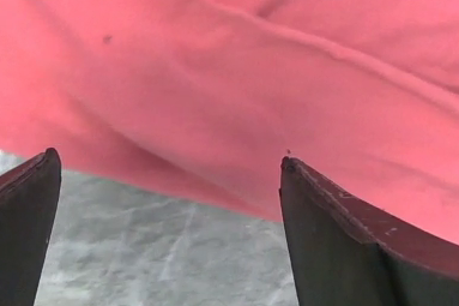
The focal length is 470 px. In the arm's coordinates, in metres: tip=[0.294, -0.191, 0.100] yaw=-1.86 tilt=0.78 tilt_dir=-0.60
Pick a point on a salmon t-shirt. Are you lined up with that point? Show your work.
Salmon t-shirt: at (182, 4)
Going straight down, the gripper lands at: (125, 119)
Offset right in the image: about 0.028 m
Offset up in the image: about 0.057 m
Image right, in the arm's axes = (cos(yaw), sin(yaw)) = (cos(-1.86), sin(-1.86)) = (-0.285, -0.958)
Image up, in the arm's axes = (-sin(yaw), cos(yaw)) = (0.958, -0.285)
Move = offset right * image right + offset up * image up = 0.028 * (-0.285, -0.958) + 0.057 * (0.958, -0.285) = (0.047, -0.043) m
New position = tip + move = (0.294, -0.191) + (0.047, -0.043) = (0.341, -0.234) m
Length of the move = sqrt(0.047^2 + (-0.043)^2) = 0.064 m
Lined up (within 0.02 m)? 0.064 >= 0.02, so no
